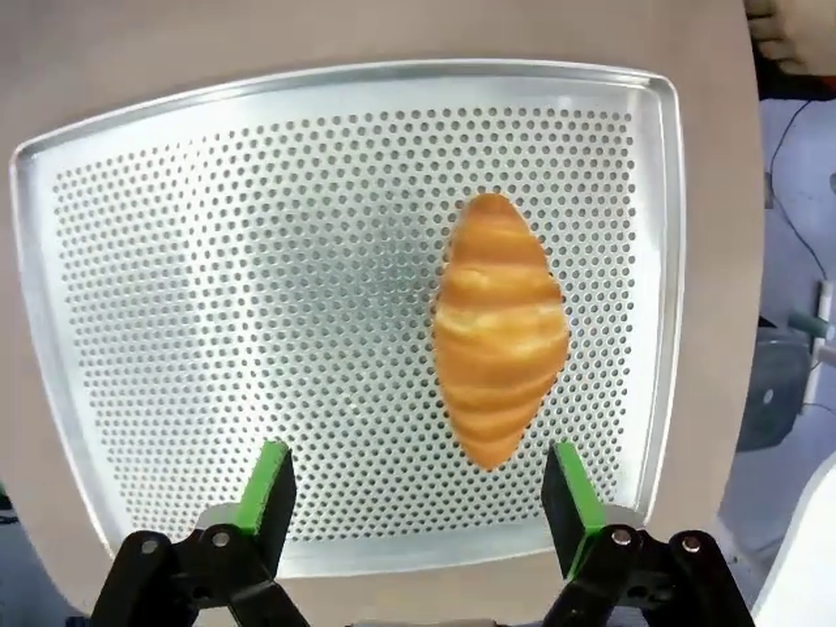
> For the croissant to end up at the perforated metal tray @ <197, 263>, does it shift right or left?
Left
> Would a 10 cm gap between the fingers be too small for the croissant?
No
